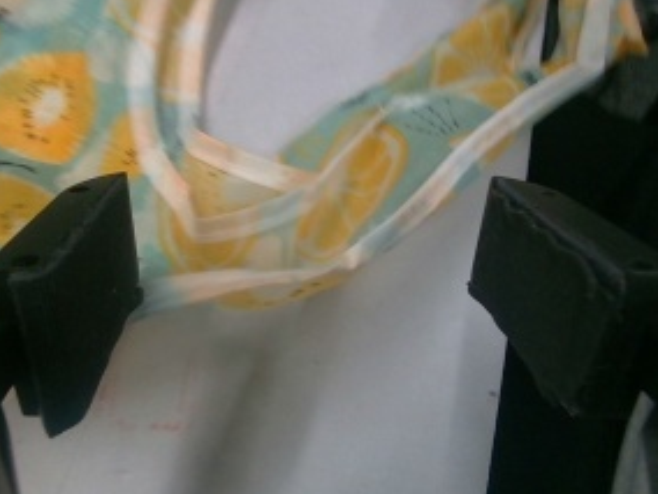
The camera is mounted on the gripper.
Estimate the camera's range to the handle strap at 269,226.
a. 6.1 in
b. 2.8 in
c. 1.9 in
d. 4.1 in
a. 6.1 in
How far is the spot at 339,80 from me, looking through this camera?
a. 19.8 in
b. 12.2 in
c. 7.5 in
c. 7.5 in
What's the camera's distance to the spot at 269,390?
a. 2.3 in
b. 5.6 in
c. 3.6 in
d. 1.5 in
b. 5.6 in
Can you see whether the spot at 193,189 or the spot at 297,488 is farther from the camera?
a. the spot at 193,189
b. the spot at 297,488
a. the spot at 193,189
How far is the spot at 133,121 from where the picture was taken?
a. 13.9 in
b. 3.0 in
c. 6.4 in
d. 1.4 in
c. 6.4 in
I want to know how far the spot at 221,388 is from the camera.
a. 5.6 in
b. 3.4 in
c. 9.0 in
a. 5.6 in
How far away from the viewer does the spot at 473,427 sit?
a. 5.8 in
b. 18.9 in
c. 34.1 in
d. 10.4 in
a. 5.8 in
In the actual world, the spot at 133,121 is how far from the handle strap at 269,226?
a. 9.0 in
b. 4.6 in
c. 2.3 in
c. 2.3 in
